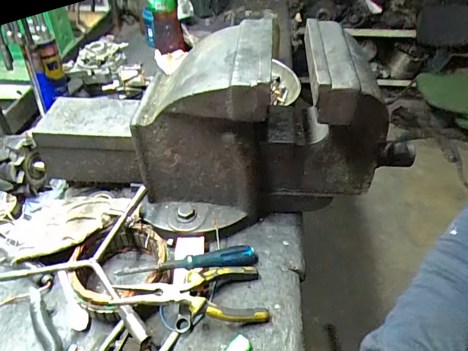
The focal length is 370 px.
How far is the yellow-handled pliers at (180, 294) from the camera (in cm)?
47.3
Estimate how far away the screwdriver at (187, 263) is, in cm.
50.2
